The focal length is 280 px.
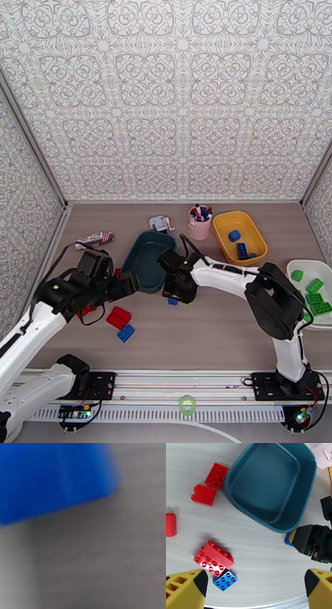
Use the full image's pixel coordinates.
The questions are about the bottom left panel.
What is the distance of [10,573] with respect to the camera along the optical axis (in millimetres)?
94

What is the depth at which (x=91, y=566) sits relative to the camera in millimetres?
84

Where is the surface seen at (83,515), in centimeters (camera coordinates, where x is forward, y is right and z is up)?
(8.0, 0.0, 0.3)

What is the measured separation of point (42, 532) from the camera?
0.086 meters

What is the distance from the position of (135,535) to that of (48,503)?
0.027m

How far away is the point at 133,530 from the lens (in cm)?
7.7

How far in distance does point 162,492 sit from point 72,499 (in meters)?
0.025

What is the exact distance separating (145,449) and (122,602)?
47mm

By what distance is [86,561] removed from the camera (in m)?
0.084

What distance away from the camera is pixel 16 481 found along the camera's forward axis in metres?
0.065

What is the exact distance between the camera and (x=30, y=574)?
0.092m

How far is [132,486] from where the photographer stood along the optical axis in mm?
74

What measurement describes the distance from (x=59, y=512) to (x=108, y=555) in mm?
19

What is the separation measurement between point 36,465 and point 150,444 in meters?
0.030

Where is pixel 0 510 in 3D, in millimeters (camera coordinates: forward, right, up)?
(69, -21, 4)

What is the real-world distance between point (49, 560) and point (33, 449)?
39mm

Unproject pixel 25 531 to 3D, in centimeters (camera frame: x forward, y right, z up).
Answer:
(8.7, -1.8, -0.2)

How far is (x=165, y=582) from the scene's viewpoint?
0.079 meters
